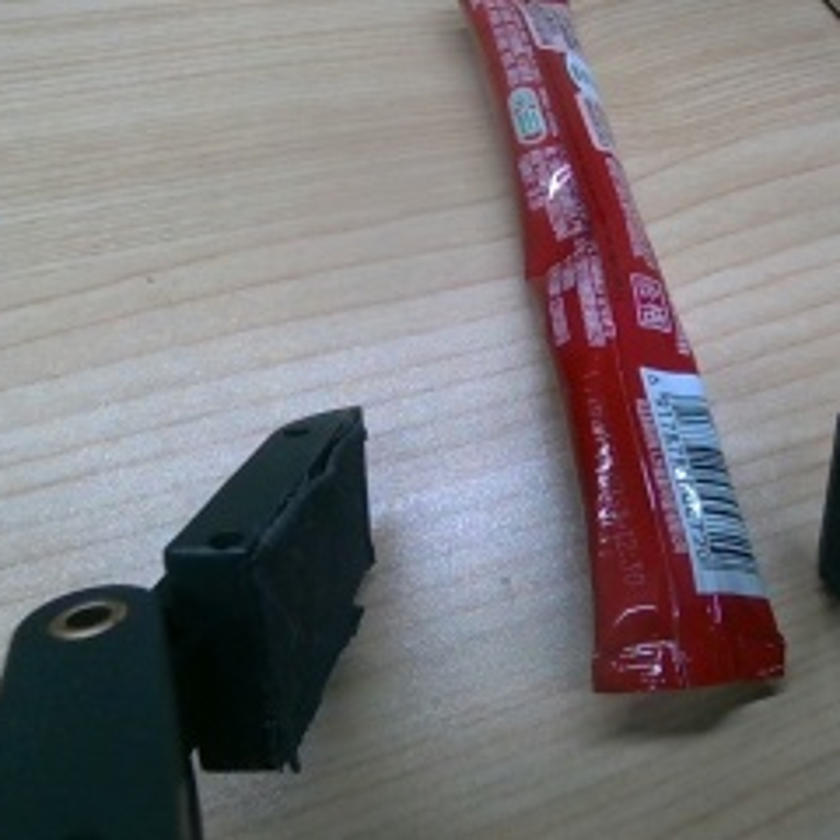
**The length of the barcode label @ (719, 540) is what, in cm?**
3.2 centimetres

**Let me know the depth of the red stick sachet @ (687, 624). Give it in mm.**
92 millimetres

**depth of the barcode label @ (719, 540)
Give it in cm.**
9.7 centimetres

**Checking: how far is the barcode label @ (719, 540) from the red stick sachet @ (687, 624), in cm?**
1.2 centimetres

